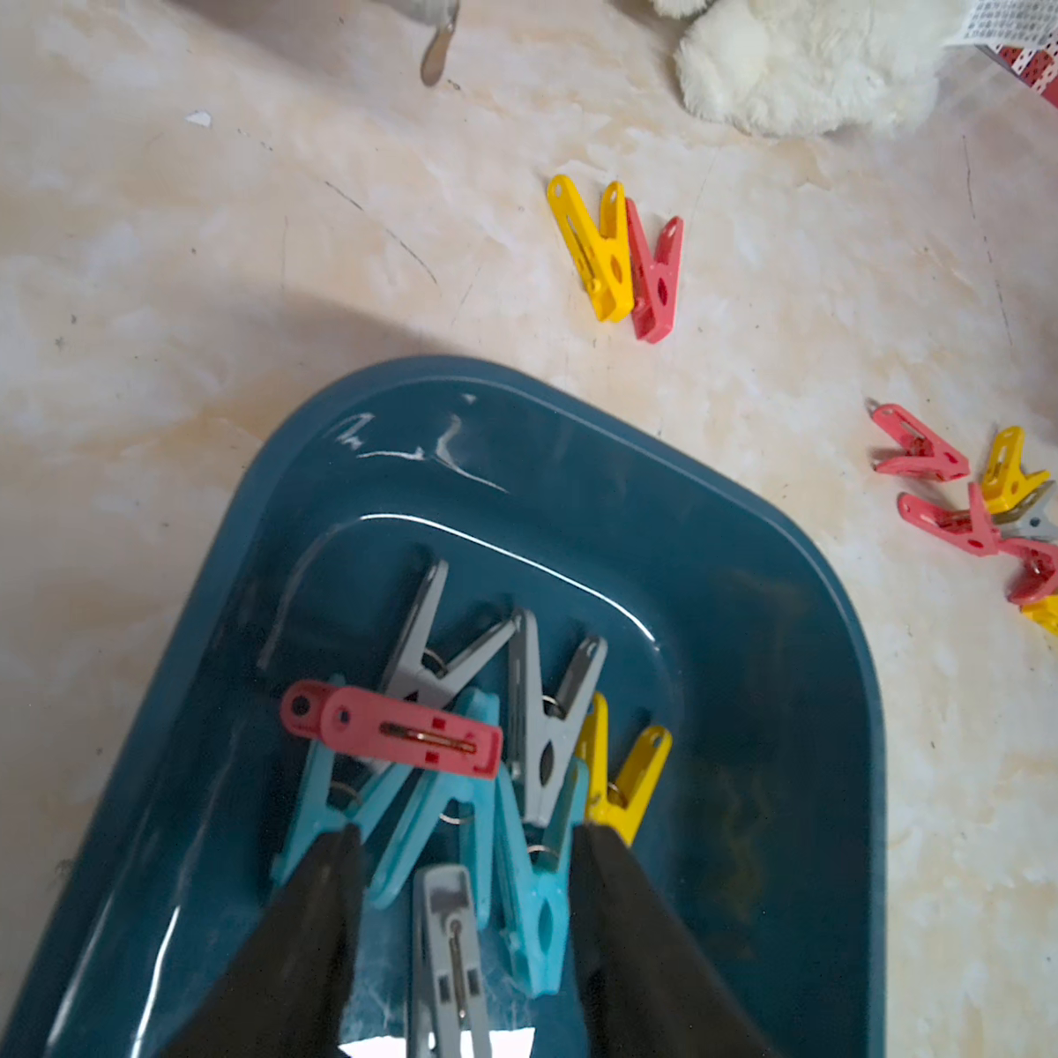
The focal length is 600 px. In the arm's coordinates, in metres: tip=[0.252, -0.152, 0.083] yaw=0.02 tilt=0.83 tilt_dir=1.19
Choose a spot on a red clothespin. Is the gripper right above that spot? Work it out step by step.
Red clothespin: pixel (374, 725)
Going straight down, the gripper lands at: (367, 804)
Error right in the picture: about -0.006 m
Error up in the picture: about 0.018 m
Picture right, in the arm's axes = (cos(yaw), sin(yaw)) = (cos(0.02), sin(0.02)) = (1.000, 0.020)
Picture up, in the arm's axes = (-sin(yaw), cos(yaw)) = (-0.020, 1.000)
Move = error right * picture right + error up * picture up = -0.006 * (1.000, 0.020) + 0.018 * (-0.020, 1.000) = (-0.006, 0.018) m
New position = tip + move = (0.252, -0.152) + (-0.006, 0.018) = (0.246, -0.134) m
Distance to move = sqrt((-0.006)^2 + 0.018^2) = 0.019 m
Lined up (within 0.02 m)? 0.019 < 0.02, so yes
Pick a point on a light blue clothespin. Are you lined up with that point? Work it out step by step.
Light blue clothespin: pixel (438, 787)
Going straight down, the gripper lands at: (367, 804)
Error right in the picture: about 0.018 m
Error up in the picture: about 0.003 m
Picture right, in the arm's axes = (cos(yaw), sin(yaw)) = (cos(0.02), sin(0.02)) = (1.000, 0.020)
Picture up, in the arm's axes = (-sin(yaw), cos(yaw)) = (-0.020, 1.000)
Move = error right * picture right + error up * picture up = 0.018 * (1.000, 0.020) + 0.003 * (-0.020, 1.000) = (0.018, 0.003) m
New position = tip + move = (0.252, -0.152) + (0.018, 0.003) = (0.270, -0.149) m
Distance to move = sqrt(0.018^2 + 0.003^2) = 0.018 m
Lined up (within 0.02 m)? 0.018 < 0.02, so yes
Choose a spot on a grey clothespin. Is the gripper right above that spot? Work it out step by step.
Grey clothespin: pixel (450, 997)
Going straight down, the gripper lands at: (367, 804)
Error right in the picture: about 0.019 m
Error up in the picture: about -0.039 m
Picture right, in the arm's axes = (cos(yaw), sin(yaw)) = (cos(0.02), sin(0.02)) = (1.000, 0.020)
Picture up, in the arm's axes = (-sin(yaw), cos(yaw)) = (-0.020, 1.000)
Move = error right * picture right + error up * picture up = 0.019 * (1.000, 0.020) + (-0.039) * (-0.020, 1.000) = (0.020, -0.039) m
New position = tip + move = (0.252, -0.152) + (0.020, -0.039) = (0.272, -0.191) m
Distance to move = sqrt(0.020^2 + (-0.039)^2) = 0.044 m
Lined up (within 0.02 m)? 0.044 >= 0.02, so no
